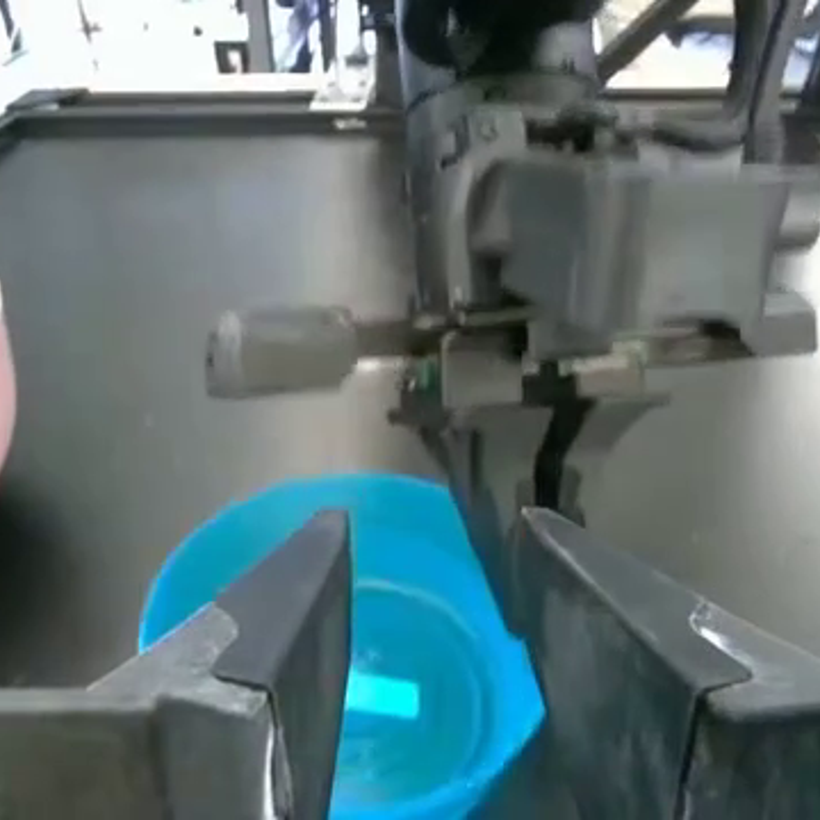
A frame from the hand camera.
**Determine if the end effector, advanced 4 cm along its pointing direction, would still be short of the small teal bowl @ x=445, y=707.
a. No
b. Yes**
b. Yes

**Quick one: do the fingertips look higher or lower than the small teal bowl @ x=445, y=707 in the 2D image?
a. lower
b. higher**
b. higher

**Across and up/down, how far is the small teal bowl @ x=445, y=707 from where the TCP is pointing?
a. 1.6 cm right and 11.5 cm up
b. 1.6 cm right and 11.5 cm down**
b. 1.6 cm right and 11.5 cm down

